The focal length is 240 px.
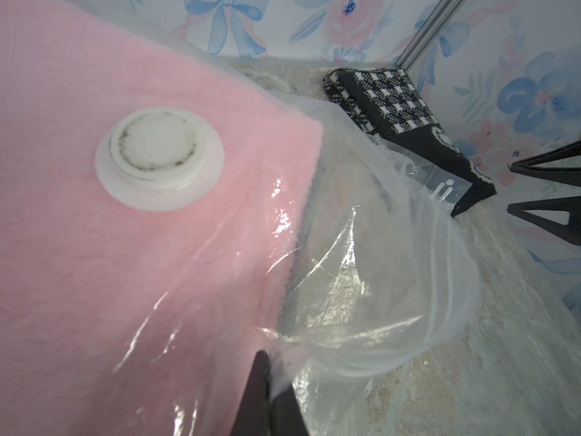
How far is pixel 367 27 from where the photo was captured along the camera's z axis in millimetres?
560

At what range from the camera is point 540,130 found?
534 millimetres

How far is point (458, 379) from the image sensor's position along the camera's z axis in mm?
342

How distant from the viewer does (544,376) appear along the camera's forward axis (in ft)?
1.333

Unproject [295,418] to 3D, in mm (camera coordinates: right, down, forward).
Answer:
(1, 49, 63)

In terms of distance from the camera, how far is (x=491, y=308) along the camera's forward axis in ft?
1.394

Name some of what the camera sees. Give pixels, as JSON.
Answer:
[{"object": "white valve cap", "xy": [159, 156]}, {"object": "pink blanket", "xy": [58, 226]}]

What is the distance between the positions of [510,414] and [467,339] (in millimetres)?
94

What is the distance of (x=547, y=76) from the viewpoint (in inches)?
20.09

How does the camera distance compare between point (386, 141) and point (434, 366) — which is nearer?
point (434, 366)

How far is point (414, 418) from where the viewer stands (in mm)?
296

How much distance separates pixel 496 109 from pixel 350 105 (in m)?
0.356

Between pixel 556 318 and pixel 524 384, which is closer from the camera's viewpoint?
pixel 524 384

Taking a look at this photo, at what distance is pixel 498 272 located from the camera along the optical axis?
472 mm

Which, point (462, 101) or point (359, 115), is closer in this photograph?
point (359, 115)

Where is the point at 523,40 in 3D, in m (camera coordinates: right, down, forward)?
(0.451, -0.326, 0.526)

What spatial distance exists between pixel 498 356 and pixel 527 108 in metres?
0.463

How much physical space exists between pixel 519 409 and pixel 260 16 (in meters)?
0.687
